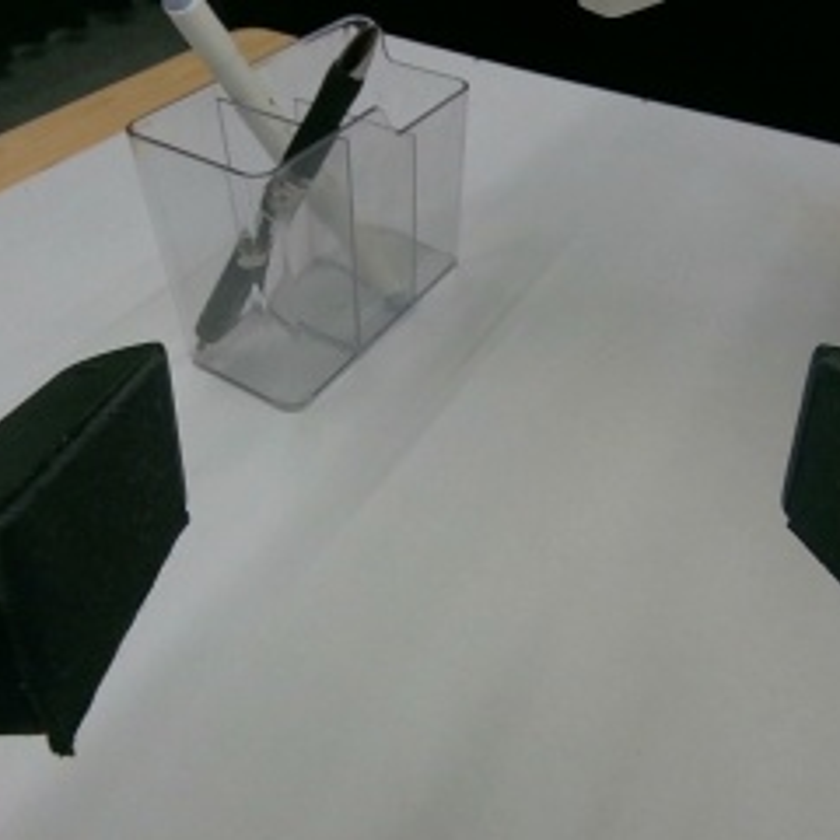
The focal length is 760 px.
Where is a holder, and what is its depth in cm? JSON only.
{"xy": [362, 253], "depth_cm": 29.0}
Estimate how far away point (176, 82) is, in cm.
55.6
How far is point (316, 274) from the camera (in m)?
0.271
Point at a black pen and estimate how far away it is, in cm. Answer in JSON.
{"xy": [243, 278], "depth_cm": 26.6}
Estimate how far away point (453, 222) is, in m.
0.346
